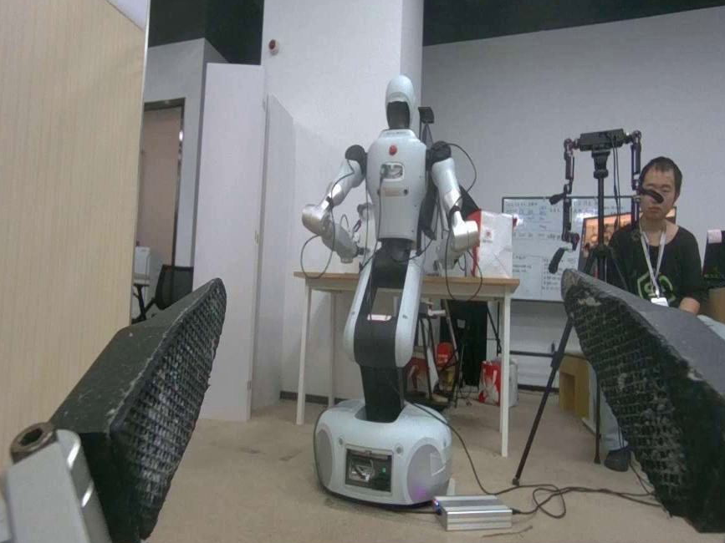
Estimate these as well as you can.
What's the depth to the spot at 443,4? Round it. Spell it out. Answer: four hundred thirty-two centimetres
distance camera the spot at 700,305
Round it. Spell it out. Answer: two hundred centimetres
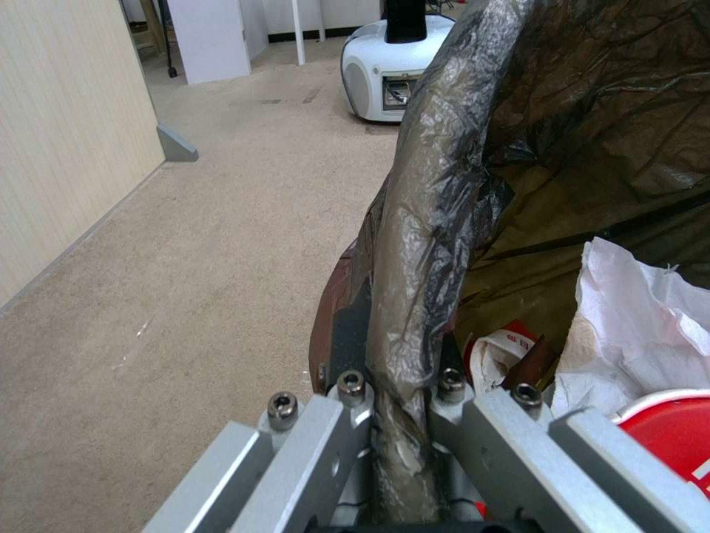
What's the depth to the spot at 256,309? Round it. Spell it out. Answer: seventy-nine centimetres
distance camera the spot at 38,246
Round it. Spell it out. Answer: eighty-six centimetres
